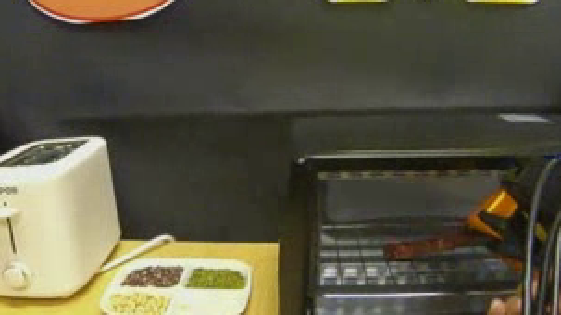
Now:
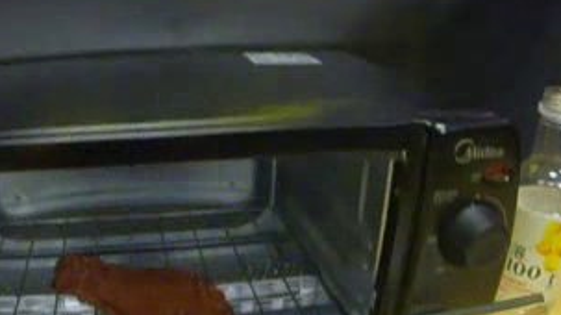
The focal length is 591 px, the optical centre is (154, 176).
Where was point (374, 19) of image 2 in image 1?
out of view
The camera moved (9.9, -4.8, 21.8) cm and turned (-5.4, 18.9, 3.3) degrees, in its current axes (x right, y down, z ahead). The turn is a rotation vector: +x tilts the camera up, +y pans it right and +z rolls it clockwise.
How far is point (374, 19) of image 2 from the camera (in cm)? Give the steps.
Same point in image 1: out of view, so can't triangulate
Estimated depth ≈ 57.8 cm
